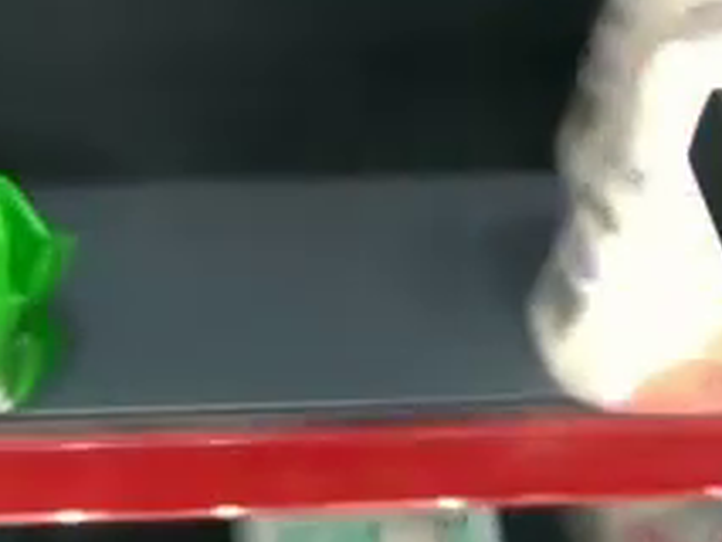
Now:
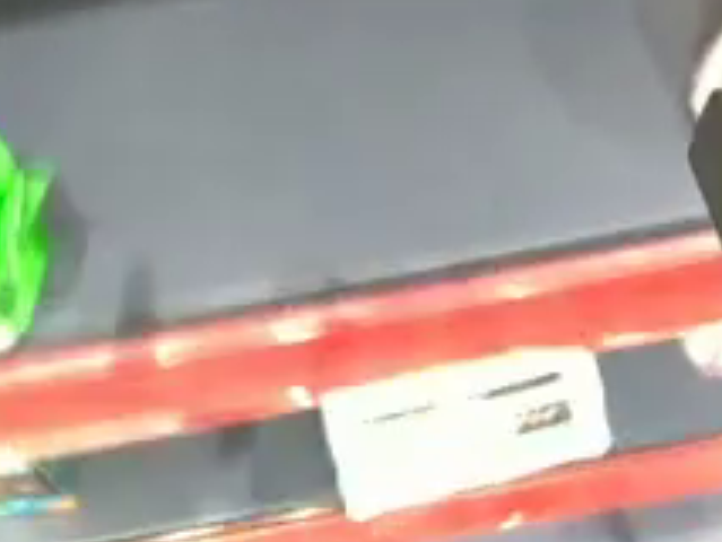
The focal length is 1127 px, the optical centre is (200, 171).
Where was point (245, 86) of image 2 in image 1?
[226, 256]
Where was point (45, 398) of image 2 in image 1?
[18, 464]
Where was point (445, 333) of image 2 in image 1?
[360, 463]
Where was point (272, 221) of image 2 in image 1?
[232, 354]
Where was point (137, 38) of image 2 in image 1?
[145, 210]
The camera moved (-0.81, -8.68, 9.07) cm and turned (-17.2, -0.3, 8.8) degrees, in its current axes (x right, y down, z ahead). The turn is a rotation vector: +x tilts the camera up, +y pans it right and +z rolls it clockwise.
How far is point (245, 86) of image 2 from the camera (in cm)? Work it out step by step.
Match in image 1: (226, 256)
Lens distortion: small
With the camera's turn undone = (226, 256) rotated by (17.2, 0.3, -8.8) degrees = (219, -91)
Parallax in y = -91 − 86 = -177 px
Pixels from centre = -91 − 171 = -262 px
Depth = (focal length × move down − pixels from centre × move ahead) ÷ parallax = (1127 × (-8.68) − (-262) × 9.07) ÷ (-177) = (-9782.36 − (-2376.34)) ÷ (-177) = -7406.02 ÷ (-177) = 41.8 cm
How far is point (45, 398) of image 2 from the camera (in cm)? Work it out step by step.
Match in image 1: (18, 464)
Lens distortion: small
With the camera's turn undone = (18, 464) rotated by (17.2, 0.3, -8.8) degrees = (50, 143)
Parallax in y = 143 − 398 = -255 px
Pixels from centre = 143 − 171 = -28 px
Depth = (focal length × move down − pixels from centre × move ahead) ÷ parallax = (1127 × (-8.68) − (-28) × 9.07) ÷ (-255) = (-9782.36 − (-253.96)) ÷ (-255) = -9528.4 ÷ (-255) = 37.4 cm
